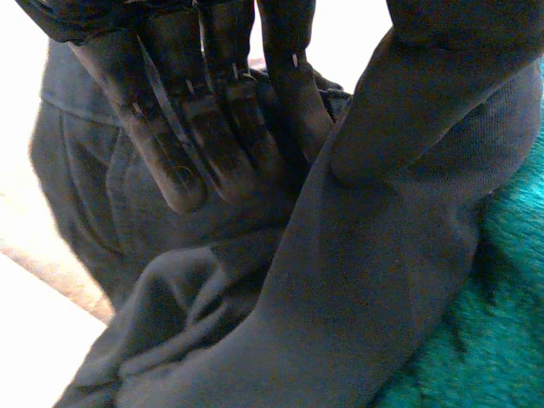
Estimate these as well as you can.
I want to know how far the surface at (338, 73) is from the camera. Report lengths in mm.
458 millimeters.
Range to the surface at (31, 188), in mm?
401 millimeters.
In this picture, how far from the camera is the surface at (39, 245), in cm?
40.6 centimeters.
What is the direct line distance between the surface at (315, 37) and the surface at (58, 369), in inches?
20.2 inches.
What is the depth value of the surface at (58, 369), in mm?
365 millimeters.
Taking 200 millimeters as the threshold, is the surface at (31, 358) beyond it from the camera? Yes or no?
Yes.
